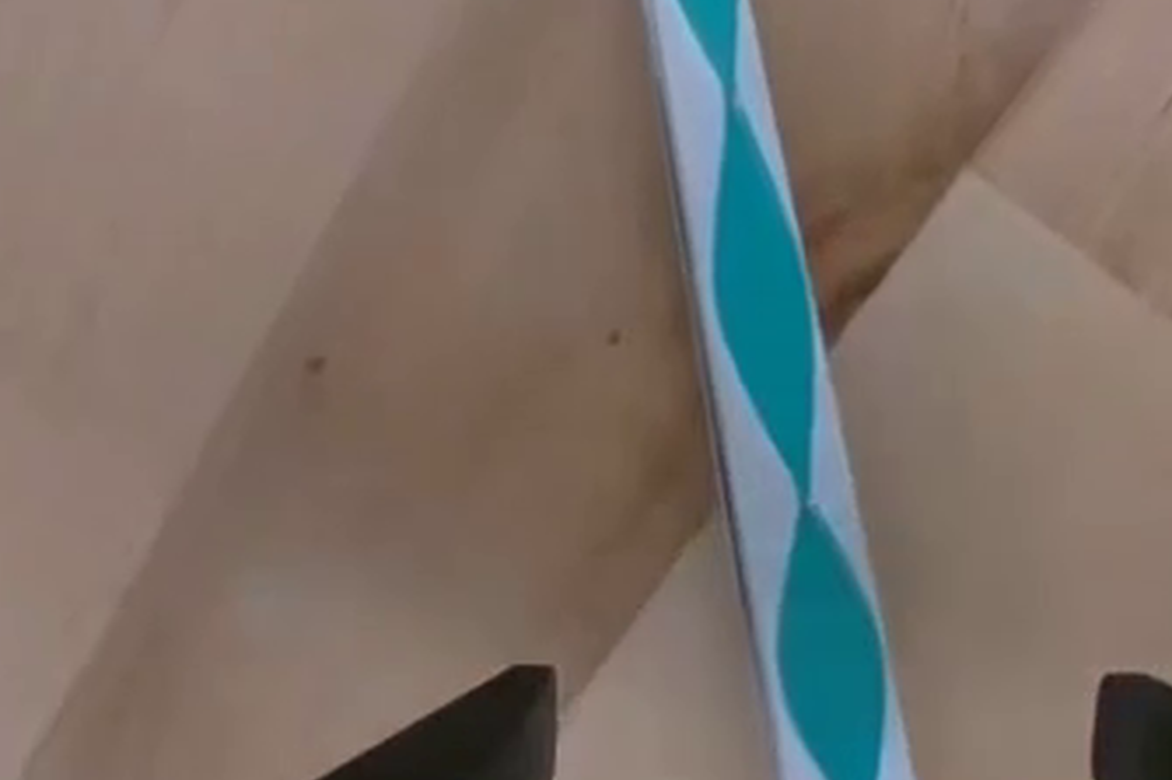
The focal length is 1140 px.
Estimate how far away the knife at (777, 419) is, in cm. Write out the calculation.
Actual span ≈ 1.1 cm
Edge pixels: (715, 431), (835, 409)
Apparent span = √((835 - 715)² + (431 - 409)²) = 122 px
Depth = focal length · actual span / apparent span = 1140 · 1.1 / 122 = 10.3 cm
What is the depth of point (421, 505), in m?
0.12
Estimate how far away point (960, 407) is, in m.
0.11
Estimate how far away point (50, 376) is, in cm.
11.3
